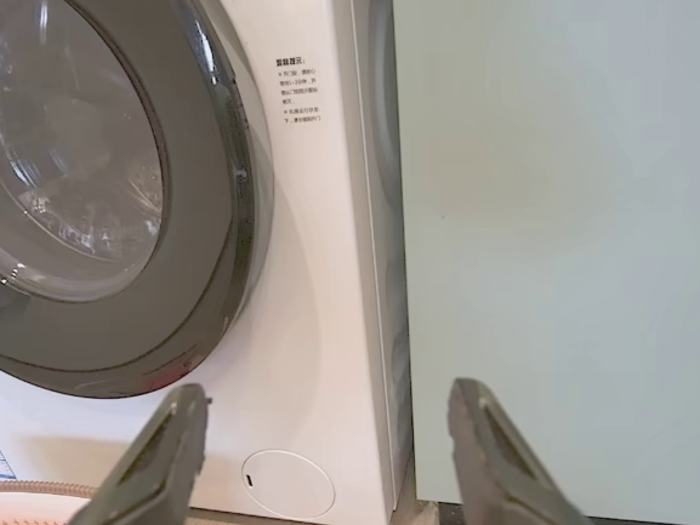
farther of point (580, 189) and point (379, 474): point (379, 474)
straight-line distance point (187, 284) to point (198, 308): 0.9 inches
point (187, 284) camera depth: 20.3 inches
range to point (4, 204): 23.3 inches
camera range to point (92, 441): 27.4 inches
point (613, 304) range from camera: 19.2 inches
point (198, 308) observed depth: 20.3 inches
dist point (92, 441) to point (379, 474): 13.8 inches
